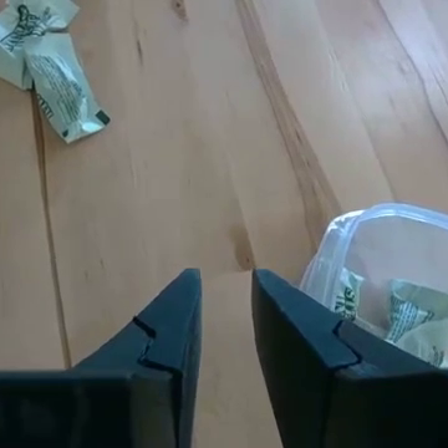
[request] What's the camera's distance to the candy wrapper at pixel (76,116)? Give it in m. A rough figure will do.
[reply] about 0.18 meters
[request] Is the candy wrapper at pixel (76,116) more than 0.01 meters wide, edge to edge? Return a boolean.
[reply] true
